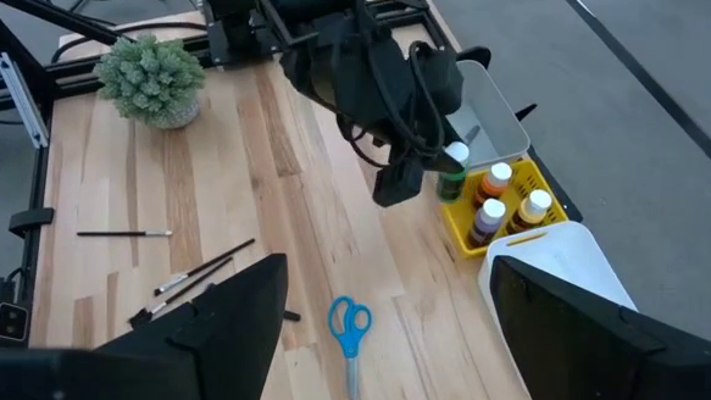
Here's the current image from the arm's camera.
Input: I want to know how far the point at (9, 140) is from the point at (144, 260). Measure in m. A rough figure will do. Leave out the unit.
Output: 1.68
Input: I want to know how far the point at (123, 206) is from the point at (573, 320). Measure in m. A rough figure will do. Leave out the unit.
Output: 0.67
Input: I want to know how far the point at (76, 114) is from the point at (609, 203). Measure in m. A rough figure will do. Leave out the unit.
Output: 1.77
